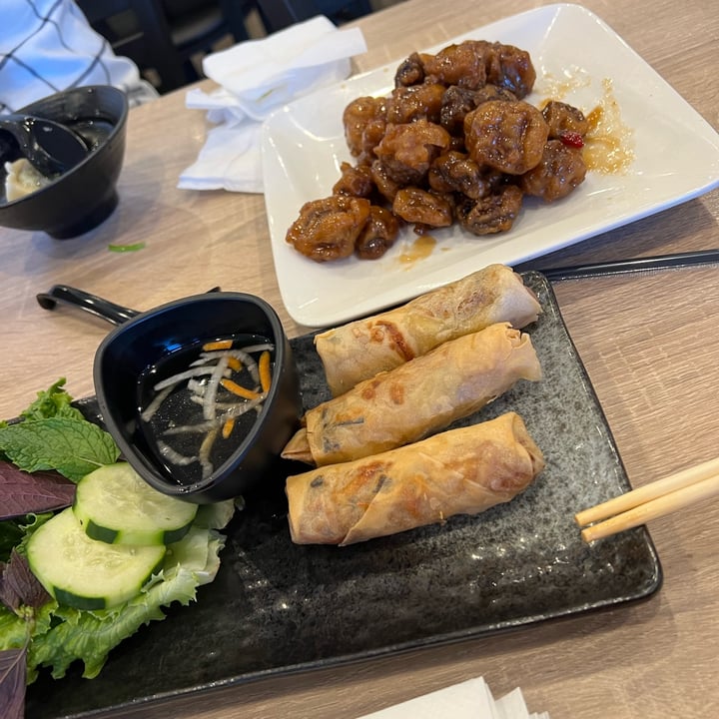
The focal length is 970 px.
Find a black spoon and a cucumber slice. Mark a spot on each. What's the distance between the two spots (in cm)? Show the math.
Black spoon: pixel (89, 303), depth ≈ 49.7 cm
Cucumber slice: pixel (88, 565), depth ≈ 37.2 cm
Gap in the image plane ≈ 11.3 cm
Depth gap = 49.7 - 37.2 = 12.5 cm
Total distance = sqrt(gap in the image plane^2 + depth gap^2) = sqrt(11.3^2 + 12.5^2) = 16.9 cm
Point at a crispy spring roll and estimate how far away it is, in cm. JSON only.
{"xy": [413, 484], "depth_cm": 35.9}
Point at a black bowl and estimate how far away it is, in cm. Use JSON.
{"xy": [172, 351], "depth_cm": 41.3}
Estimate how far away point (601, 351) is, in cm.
40.7
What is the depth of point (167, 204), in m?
0.568
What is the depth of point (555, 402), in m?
0.379
